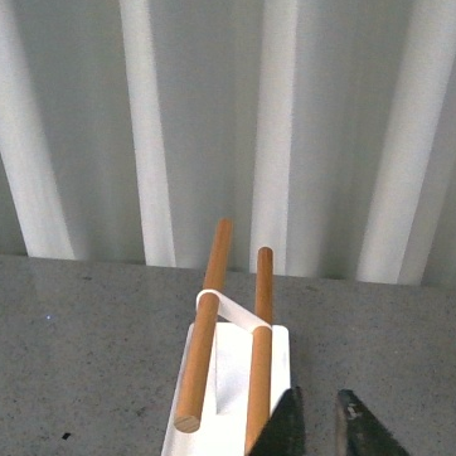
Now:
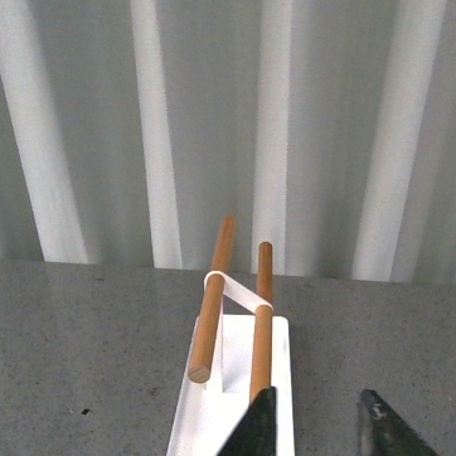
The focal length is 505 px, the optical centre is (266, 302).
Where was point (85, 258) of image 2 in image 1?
[71, 254]
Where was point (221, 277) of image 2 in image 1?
[215, 297]
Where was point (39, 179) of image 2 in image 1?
[20, 170]
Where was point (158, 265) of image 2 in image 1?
[149, 262]
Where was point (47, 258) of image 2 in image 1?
[30, 253]
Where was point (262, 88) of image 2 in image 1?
[264, 74]
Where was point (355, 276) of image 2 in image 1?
[361, 278]
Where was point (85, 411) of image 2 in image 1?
[65, 435]
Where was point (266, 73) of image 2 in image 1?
[269, 58]
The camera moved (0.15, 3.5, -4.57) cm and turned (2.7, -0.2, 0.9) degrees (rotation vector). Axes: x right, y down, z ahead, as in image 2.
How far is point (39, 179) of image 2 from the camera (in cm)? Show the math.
Match in image 1: (20, 170)
Lens distortion: small
With the camera's turn undone = (20, 170) rotated by (-2.7, 0.2, -0.9) degrees = (23, 199)
Shift in y = 199 − 179 = 20 px
Pixels from centre = 199 − 302 = -103 px
Depth = (focal length × move down − pixels from centre × move ahead) / shift = (505 × 3.5 − (-103) × (-4.57)) / 20 = (1767.5 − 470.71) / 20 = 1296.79 / 20 = 64.8 cm
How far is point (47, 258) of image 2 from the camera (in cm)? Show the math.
Match in image 1: (30, 253)
Lens distortion: small
With the camera's turn undone = (30, 253) rotated by (-2.7, 0.2, -0.9) degrees = (32, 281)
Shift in y = 281 − 258 = 23 px
Pixels from centre = 281 − 302 = -21 px
Depth = (focal length × move down − pixels from centre × move ahead) / shift = (505 × 3.5 − (-21) × (-4.57)) / 23 = (1767.5 − 95.97) / 23 = 1671.53 / 23 = 72.7 cm
